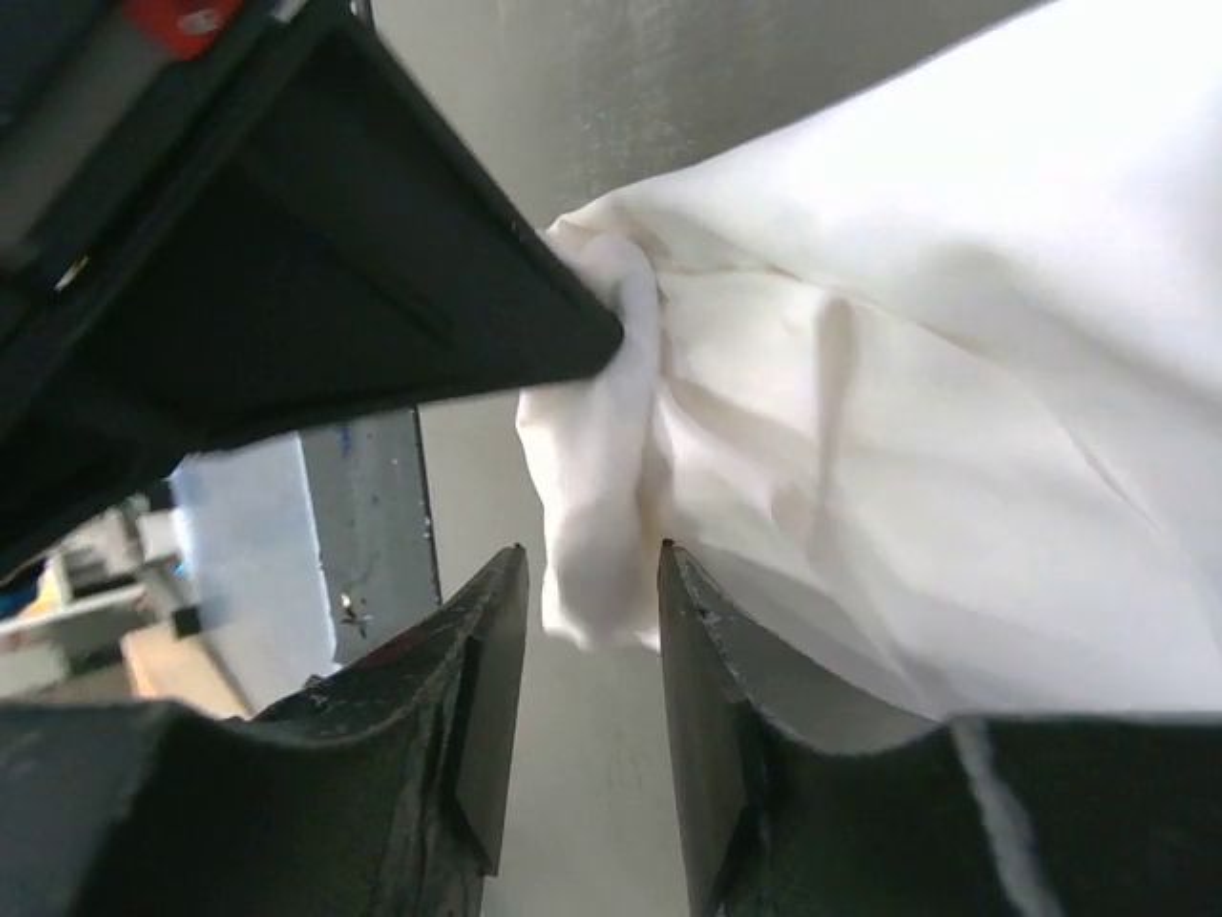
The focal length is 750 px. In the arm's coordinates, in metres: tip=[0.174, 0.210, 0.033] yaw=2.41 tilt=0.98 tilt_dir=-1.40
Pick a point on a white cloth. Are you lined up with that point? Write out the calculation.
White cloth: pixel (909, 390)
Where the gripper would land if it went straight down: (598, 564)
Offset right in the picture ≈ 0.048 m
Offset up in the picture ≈ 0.041 m
Picture right, in the arm's axes = (cos(yaw), sin(yaw)) = (cos(2.41), sin(2.41)) = (-0.744, 0.668)
Picture up, in the arm's axes = (-sin(yaw), cos(yaw)) = (-0.668, -0.744)
Move = offset right * picture right + offset up * picture up = 0.048 * (-0.744, 0.668) + 0.041 * (-0.668, -0.744) = (-0.063, 0.002) m
New position = tip + move = (0.174, 0.210) + (-0.063, 0.002) = (0.111, 0.212) m
Length of the move = sqrt((-0.063)^2 + 0.002^2) = 0.063 m
Lined up (within 0.02 m)? 0.063 >= 0.02, so no
